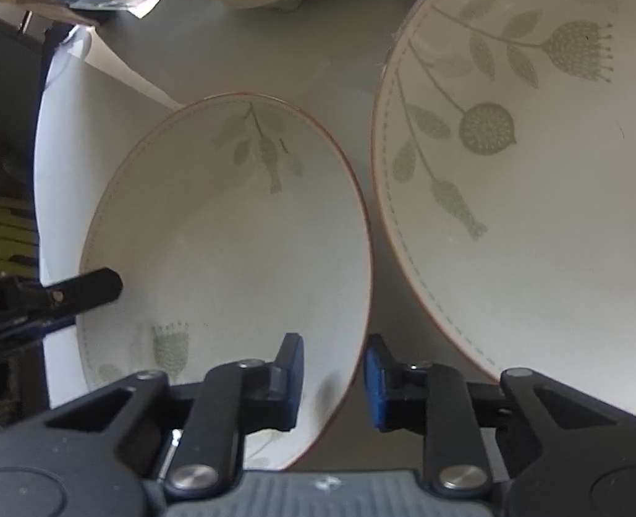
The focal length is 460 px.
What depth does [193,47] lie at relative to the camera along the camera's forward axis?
31.3 cm

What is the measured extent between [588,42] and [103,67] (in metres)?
0.41

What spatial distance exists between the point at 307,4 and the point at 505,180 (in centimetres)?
18.1

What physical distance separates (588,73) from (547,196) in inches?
2.27

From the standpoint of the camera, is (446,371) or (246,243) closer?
(446,371)

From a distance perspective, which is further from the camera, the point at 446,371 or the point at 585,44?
the point at 585,44

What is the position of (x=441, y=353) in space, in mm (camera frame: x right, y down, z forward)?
(52, 41, 187)

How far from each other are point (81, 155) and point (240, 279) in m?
0.26

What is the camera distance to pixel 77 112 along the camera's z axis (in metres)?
0.39

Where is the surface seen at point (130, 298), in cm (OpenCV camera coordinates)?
(-11.1, 2.4, 25.5)

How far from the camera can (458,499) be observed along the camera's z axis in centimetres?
5.4

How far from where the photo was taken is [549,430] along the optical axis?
64 mm

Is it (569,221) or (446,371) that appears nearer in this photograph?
(446,371)

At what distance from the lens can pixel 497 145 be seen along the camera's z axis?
0.17 m

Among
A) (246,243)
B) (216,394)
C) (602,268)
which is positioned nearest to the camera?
(216,394)

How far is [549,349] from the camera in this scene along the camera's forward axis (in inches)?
5.57

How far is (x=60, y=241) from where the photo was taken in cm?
36.4

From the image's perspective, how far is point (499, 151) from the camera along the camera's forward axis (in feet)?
0.55

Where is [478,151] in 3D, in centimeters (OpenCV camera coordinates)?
(6.3, -4.2, 16.9)

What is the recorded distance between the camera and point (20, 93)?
116.7 cm

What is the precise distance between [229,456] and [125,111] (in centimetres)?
34.9

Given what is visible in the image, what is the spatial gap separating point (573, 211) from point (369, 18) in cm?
16.1

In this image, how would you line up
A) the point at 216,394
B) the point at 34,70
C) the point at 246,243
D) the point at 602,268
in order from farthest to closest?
the point at 34,70
the point at 246,243
the point at 602,268
the point at 216,394
